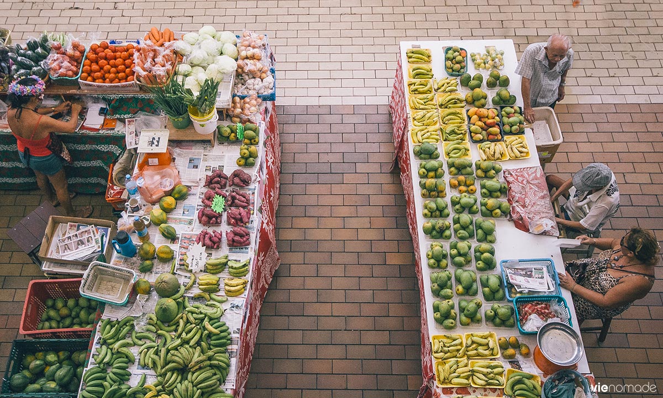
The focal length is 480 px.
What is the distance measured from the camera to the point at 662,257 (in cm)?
668

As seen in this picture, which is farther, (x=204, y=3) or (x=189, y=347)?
(x=204, y=3)

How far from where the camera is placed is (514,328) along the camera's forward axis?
4.95m

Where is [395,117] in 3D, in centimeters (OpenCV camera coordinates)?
(98, -125, 734)

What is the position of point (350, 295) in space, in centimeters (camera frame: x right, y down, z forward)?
(25, 130, 643)

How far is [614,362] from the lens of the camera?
589 centimetres

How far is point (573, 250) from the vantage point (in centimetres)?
660

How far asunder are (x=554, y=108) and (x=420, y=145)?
333cm

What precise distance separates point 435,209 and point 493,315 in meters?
1.33

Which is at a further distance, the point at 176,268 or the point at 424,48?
the point at 424,48

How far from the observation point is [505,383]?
4605 millimetres

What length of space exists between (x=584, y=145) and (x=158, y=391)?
6901mm

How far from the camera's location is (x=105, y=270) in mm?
5074

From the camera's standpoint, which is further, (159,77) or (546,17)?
(546,17)

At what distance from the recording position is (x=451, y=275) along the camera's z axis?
514 centimetres

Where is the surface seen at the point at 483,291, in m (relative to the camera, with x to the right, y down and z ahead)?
(1.62, 0.98, 5.09)

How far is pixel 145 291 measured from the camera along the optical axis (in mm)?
4973

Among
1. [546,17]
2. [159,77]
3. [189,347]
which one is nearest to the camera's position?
[189,347]

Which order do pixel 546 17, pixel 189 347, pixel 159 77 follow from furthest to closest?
pixel 546 17
pixel 159 77
pixel 189 347

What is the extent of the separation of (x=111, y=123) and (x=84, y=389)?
3.35 m

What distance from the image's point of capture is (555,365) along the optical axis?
4.52 metres

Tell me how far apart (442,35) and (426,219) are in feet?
15.0

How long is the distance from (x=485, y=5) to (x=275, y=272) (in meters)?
6.51
